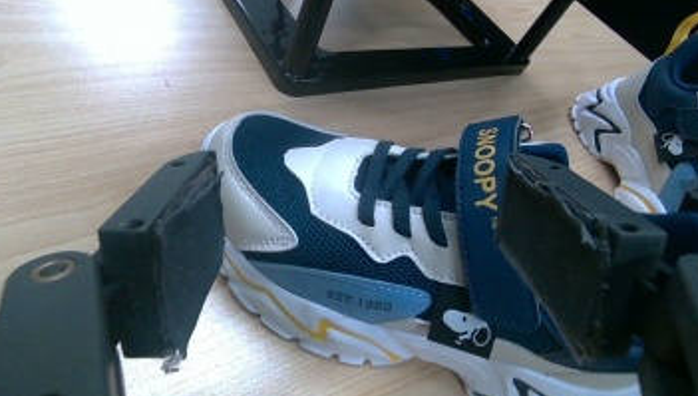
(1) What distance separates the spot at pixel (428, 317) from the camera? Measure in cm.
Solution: The spot at pixel (428, 317) sits about 16.8 centimetres away.
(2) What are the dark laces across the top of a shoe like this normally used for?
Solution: Tightening the shoe on the foot
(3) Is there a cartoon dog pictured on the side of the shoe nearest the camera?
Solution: Yes, there is
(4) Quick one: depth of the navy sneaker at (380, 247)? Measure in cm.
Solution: The depth is 16.5 centimetres.
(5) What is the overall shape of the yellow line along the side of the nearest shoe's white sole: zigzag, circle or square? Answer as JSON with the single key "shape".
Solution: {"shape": "zigzag"}
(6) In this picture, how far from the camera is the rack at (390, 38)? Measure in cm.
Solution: The rack at (390, 38) sits about 36.7 centimetres away.
